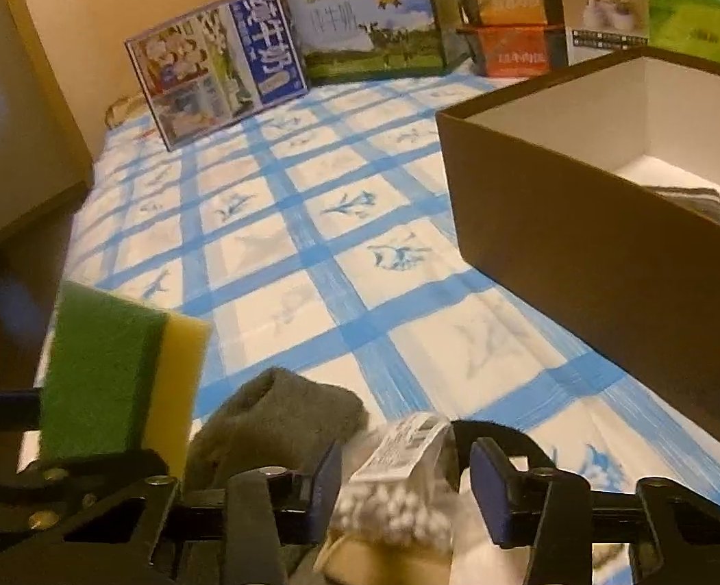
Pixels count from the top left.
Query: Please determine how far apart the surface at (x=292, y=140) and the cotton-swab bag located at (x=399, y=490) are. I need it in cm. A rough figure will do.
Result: 60 cm
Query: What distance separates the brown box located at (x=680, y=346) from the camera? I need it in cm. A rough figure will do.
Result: 21 cm
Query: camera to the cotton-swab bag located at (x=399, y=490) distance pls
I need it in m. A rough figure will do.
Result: 0.18 m
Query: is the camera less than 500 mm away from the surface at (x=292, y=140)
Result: no
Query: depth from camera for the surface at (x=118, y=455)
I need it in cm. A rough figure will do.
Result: 15 cm
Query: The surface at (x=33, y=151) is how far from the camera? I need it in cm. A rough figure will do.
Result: 229 cm
